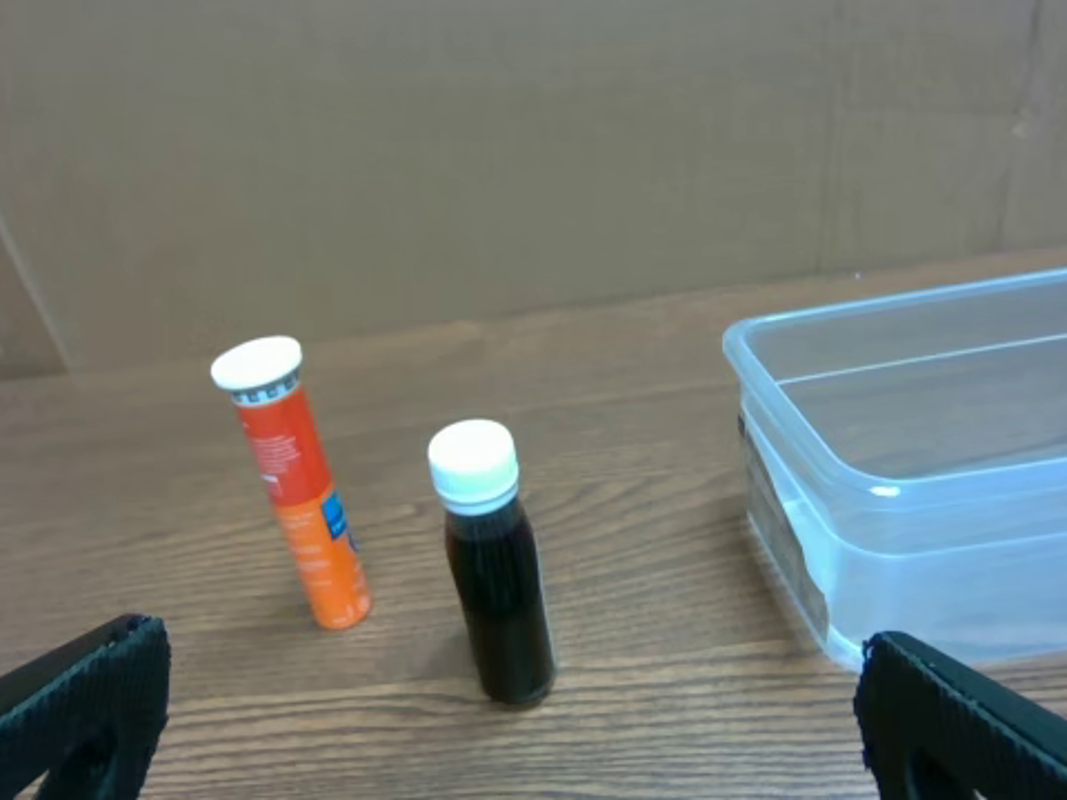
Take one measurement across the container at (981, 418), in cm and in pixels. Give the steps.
Real span ≈ 15.6 cm
Edges: (970, 284), (1025, 654)
Span in the image = √((1025 − 970)² + (654 − 284)²) = 374 px
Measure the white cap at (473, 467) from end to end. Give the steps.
Real span ≈ 3.3 cm
Edges: (466, 420), (481, 512)
Span in the image = √((481 − 466)² + (512 − 420)²) = 93 px
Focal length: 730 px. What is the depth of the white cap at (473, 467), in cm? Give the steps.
Depth = focal length × real span ÷ span in the image = 730 × 3.3 ÷ 93 = 25.9 cm
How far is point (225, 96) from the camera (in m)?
0.541
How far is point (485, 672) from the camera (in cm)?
27.9
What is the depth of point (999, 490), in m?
0.221
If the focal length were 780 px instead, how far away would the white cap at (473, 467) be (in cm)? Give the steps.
Depth = focal length × real span ÷ span in the image = 780 × 3.3 ÷ 93 = 27.7 cm
